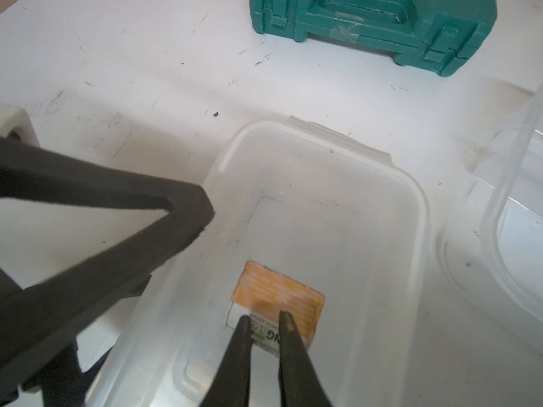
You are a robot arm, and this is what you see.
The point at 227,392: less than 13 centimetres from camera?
Yes.
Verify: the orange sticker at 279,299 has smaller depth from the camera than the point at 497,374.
Yes.
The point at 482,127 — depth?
Roughly 25.5 centimetres.
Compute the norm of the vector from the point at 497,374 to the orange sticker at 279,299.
Roughly 19.2 centimetres.
